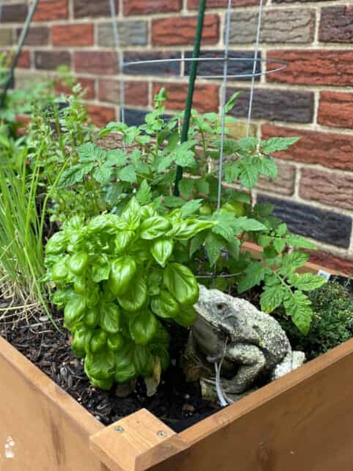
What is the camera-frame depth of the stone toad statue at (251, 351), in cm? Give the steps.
Opposite edges: (189, 328), (305, 360)
Physical size parallel to the image plane ~ 18.6 cm
Apparent size = sqrt((305 - 189)**2 + (360 - 328)**2) = 120 px
Focal length ~ 620 px
Distance from the camera = focal length * physical size / apparent size = 620 * 18.6 / 120 = 96.1 cm
